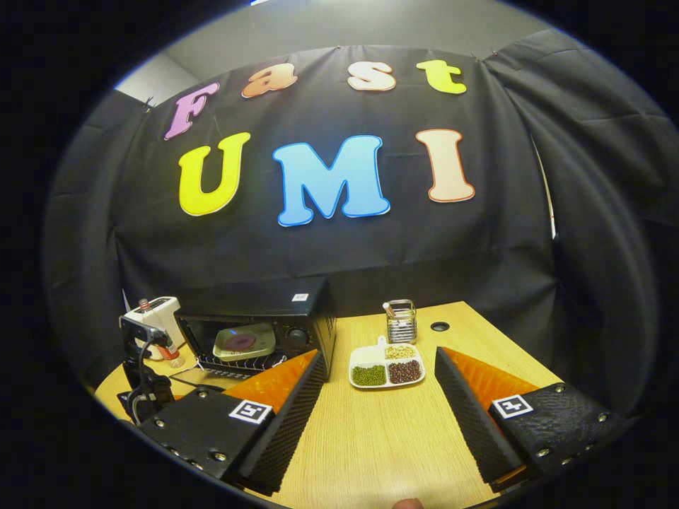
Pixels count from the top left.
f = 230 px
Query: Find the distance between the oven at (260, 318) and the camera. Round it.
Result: 39 cm
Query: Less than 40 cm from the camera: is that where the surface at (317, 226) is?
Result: no
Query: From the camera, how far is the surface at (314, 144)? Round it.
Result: 69 cm
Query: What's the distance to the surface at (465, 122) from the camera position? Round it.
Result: 63 cm
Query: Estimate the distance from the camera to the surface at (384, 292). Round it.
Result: 73 cm
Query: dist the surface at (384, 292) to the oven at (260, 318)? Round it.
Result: 45 cm
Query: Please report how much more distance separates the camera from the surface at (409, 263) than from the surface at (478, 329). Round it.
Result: 19 cm
